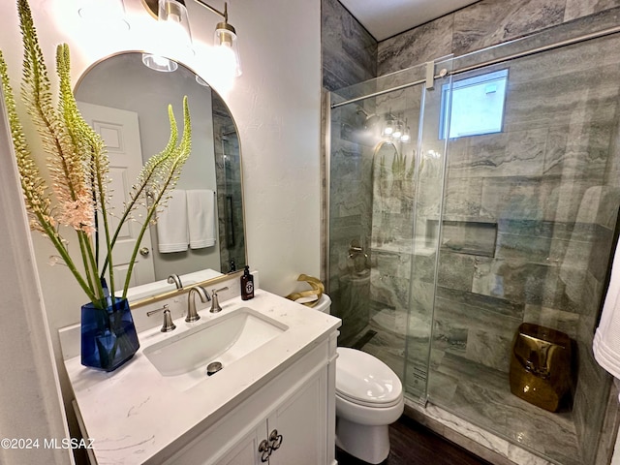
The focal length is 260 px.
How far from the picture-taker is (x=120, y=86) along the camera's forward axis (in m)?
0.88

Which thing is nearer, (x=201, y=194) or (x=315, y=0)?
(x=201, y=194)

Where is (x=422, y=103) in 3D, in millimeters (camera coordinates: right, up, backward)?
(728, 834, -1650)

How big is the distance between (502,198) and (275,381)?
1847 mm

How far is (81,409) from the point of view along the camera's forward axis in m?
0.61

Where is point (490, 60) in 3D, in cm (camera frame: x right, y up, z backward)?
(103, 98, -146)

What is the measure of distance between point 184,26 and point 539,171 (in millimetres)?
2038

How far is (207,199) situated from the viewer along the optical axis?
1.15 metres

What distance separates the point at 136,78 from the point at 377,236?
1840 millimetres

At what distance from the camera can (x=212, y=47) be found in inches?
42.9

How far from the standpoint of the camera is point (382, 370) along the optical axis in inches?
53.9

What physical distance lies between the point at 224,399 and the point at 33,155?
0.85 meters

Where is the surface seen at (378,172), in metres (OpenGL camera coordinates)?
(0.56, 0.49, -2.11)

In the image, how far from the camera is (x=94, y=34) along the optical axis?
805 millimetres

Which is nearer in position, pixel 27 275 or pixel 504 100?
pixel 27 275

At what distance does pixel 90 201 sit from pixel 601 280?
2131 millimetres

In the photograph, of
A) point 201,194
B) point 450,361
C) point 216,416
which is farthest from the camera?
point 450,361

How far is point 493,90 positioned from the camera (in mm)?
1706

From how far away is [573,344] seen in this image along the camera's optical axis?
5.10ft

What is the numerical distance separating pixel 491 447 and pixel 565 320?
89 centimetres

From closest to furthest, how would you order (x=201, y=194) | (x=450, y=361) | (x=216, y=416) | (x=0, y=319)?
(x=0, y=319) < (x=216, y=416) < (x=201, y=194) < (x=450, y=361)

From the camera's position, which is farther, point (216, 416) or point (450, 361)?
point (450, 361)

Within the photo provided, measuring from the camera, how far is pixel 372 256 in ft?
7.26
